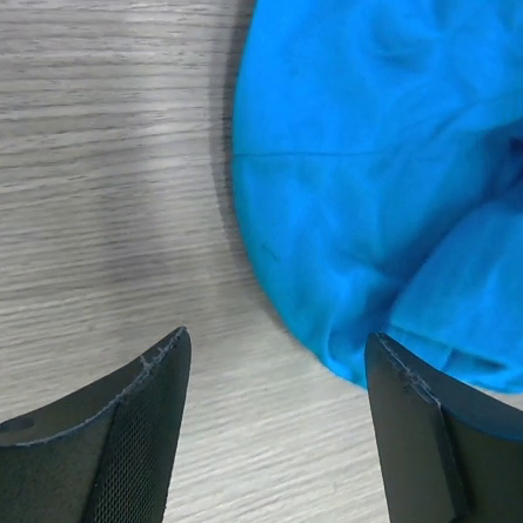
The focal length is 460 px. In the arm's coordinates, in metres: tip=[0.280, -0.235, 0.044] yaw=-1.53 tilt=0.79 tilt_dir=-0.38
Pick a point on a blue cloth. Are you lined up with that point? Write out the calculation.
Blue cloth: pixel (420, 176)
Going straight down, the gripper lands at: (250, 319)
Error right in the picture ≈ 0.061 m
Error up in the picture ≈ 0.055 m
Picture right, in the arm's axes = (cos(yaw), sin(yaw)) = (cos(-1.53), sin(-1.53)) = (0.041, -0.999)
Picture up, in the arm's axes = (-sin(yaw), cos(yaw)) = (0.999, 0.041)
Move = error right × picture right + error up × picture up = 0.061 × (0.041, -0.999) + 0.055 × (0.999, 0.041) = (0.057, -0.059) m
Target = tip + move = (0.280, -0.235) + (0.057, -0.059) = (0.337, -0.294) m
Distance to move = √(0.057² + (-0.059)²) = 0.082 m
Lined up (within 0.02 m)? 0.082 ≥ 0.02, so no
